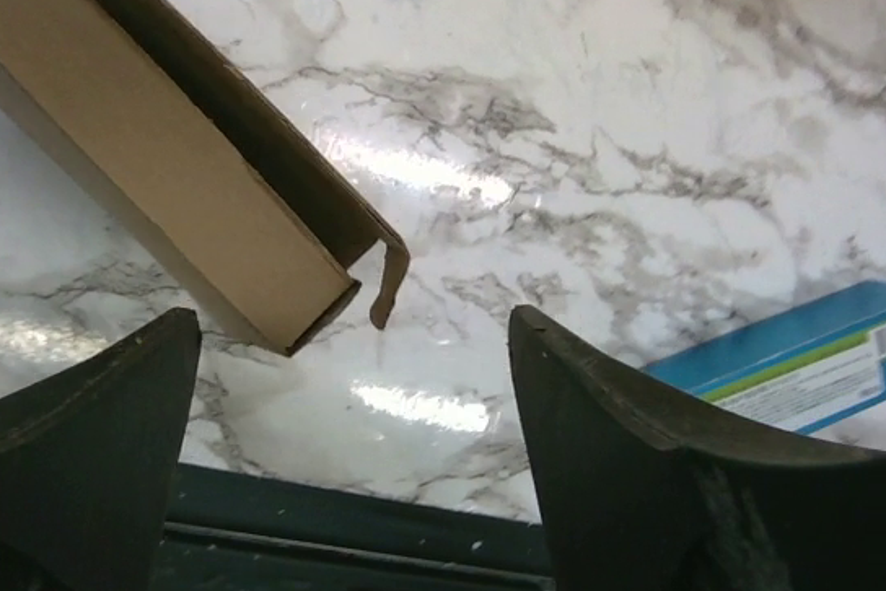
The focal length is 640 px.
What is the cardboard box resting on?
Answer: The cardboard box is on the marble-patterned surface.
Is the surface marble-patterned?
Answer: Yes, the surface has a white and grey marble pattern.
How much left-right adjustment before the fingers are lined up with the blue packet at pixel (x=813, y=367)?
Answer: 23.5 cm right, more or less.
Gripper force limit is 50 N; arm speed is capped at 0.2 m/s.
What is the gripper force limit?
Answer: The gripper force limit is 50 N.
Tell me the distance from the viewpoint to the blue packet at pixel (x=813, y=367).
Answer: About 33.1 cm from the camera.
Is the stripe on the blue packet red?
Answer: No, the stripe is green.
